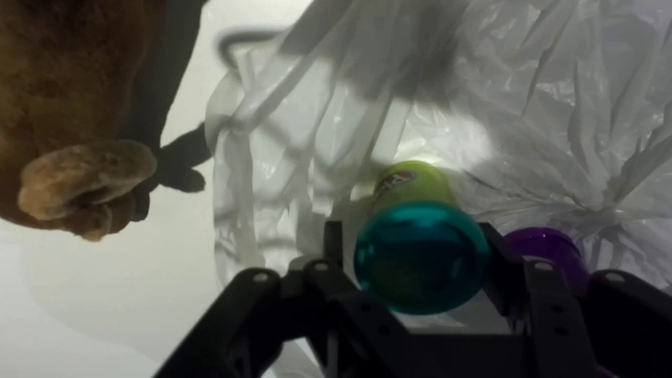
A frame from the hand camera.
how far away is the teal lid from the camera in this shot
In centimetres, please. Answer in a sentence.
The camera depth at the teal lid is 14.2 cm.
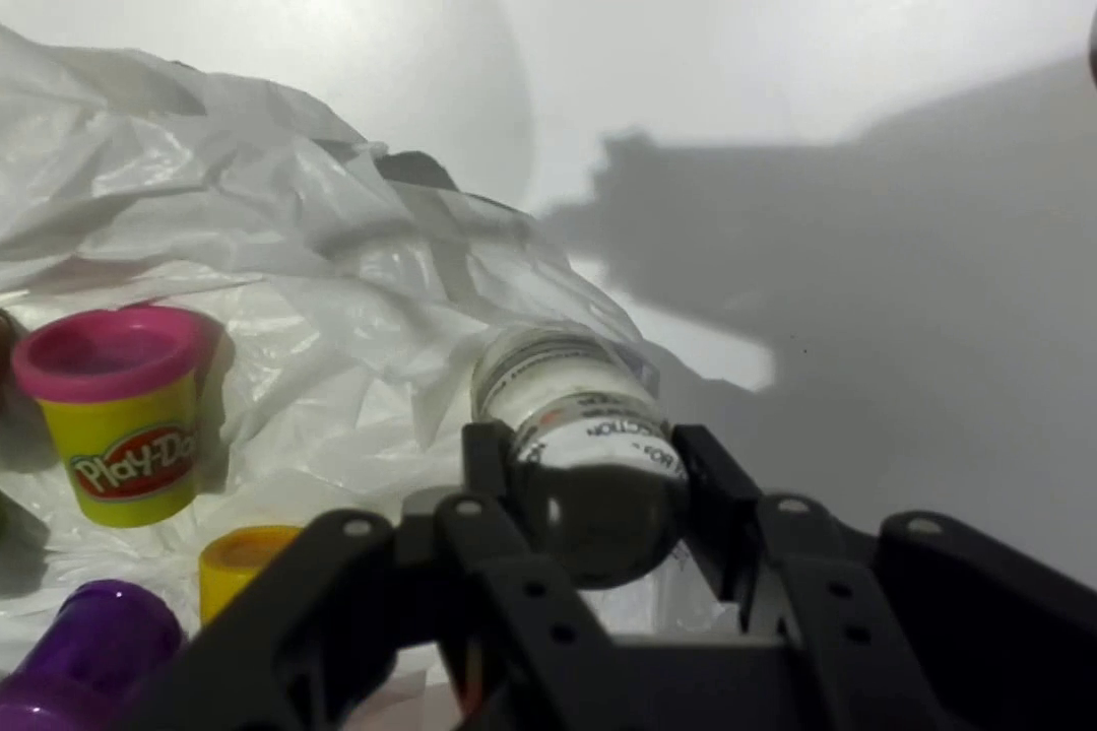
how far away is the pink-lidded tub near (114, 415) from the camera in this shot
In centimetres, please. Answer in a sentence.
The camera depth at the pink-lidded tub near (114, 415) is 20.6 cm.
